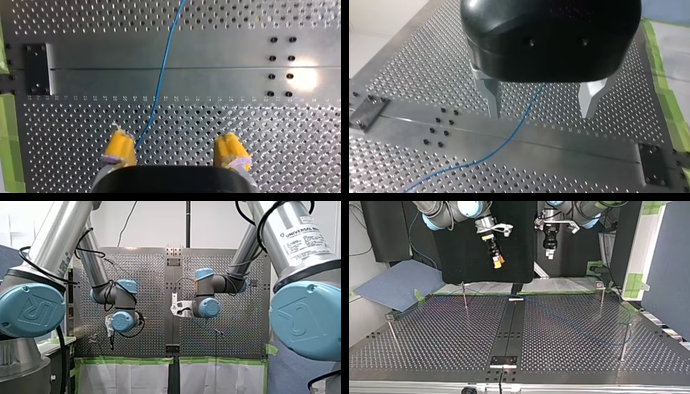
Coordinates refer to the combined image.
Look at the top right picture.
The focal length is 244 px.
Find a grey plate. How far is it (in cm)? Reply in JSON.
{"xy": [369, 110], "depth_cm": 54.1}
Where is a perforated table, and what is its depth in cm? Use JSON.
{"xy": [429, 68], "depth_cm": 66.2}
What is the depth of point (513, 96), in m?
0.620
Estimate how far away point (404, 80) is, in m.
0.621
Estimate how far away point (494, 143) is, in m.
0.517
